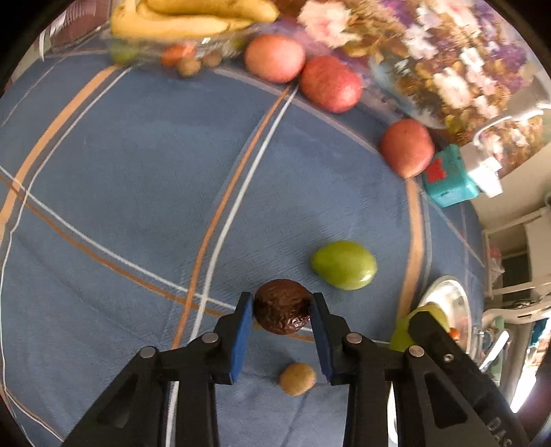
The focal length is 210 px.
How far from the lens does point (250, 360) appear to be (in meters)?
0.13

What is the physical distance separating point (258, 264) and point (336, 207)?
89 mm

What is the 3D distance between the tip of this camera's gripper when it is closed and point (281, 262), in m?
0.03

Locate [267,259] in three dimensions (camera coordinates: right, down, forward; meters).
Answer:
(-0.008, 0.013, 0.154)

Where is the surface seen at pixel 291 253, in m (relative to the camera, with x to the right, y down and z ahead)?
(0.009, 0.009, 0.162)

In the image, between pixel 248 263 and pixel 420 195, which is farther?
pixel 420 195

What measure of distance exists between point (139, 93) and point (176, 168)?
0.11 meters

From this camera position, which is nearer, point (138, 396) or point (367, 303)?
point (138, 396)

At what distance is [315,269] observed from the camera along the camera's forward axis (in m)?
0.16

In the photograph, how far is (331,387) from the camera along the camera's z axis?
14.9cm

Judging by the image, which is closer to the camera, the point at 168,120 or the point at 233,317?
the point at 233,317

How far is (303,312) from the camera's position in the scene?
4.70 inches

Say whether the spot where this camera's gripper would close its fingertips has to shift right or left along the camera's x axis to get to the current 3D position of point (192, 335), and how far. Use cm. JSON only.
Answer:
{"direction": "left", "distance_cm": 5.7}

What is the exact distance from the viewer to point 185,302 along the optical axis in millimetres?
126

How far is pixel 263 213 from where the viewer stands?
160 millimetres

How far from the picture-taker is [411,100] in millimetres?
215

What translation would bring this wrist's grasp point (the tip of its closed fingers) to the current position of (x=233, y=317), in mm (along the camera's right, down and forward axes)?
(-21, 1, -38)

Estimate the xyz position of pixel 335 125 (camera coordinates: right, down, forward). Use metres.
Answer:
(0.067, -0.137, 0.217)

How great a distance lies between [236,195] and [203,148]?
0.05 meters

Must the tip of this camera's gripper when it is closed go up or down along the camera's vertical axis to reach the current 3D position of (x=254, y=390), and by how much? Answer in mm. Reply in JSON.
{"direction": "down", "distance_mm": 75}

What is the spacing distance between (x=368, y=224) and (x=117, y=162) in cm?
23.2

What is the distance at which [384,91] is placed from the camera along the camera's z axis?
0.728 feet

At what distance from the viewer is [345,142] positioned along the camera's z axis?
21.4 centimetres

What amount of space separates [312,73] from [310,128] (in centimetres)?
7.4

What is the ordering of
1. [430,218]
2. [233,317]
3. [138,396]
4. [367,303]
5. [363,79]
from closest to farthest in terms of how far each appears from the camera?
[138,396] < [233,317] < [367,303] < [363,79] < [430,218]

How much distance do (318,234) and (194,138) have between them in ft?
0.43

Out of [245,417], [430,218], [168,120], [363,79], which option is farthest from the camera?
[430,218]
